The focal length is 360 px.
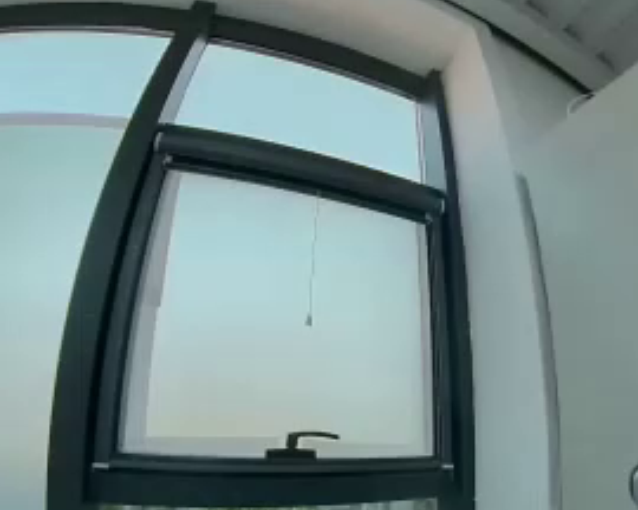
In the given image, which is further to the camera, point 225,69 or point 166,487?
point 225,69

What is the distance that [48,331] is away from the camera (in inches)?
28.20

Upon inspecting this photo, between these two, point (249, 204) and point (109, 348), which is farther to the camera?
point (249, 204)

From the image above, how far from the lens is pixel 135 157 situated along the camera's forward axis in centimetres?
89.4

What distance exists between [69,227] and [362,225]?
31.64 inches

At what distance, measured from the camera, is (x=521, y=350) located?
0.718m

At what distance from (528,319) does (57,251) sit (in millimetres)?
1121

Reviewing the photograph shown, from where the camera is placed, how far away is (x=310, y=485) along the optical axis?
2.206 feet

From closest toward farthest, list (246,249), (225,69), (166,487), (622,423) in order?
1. (622,423)
2. (166,487)
3. (246,249)
4. (225,69)

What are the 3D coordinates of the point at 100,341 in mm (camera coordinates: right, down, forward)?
(-457, 153, 685)

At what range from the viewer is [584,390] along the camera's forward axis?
522 millimetres

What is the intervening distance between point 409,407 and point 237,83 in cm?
122.1

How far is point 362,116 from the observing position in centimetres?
138.9

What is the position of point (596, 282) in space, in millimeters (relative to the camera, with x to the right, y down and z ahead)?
(526, 20, 574)

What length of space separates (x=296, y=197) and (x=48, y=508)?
0.989 m

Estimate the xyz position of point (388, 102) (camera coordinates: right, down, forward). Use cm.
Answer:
(26.9, -63.5, 148.6)

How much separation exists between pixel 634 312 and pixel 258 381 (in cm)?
80.7

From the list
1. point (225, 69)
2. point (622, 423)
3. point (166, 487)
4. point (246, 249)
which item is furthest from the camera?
point (225, 69)

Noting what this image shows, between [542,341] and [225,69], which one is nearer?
[542,341]

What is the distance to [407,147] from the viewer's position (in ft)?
4.510

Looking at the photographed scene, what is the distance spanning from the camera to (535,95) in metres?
1.199

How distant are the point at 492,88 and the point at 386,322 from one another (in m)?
0.832

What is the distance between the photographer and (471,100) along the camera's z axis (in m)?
1.208
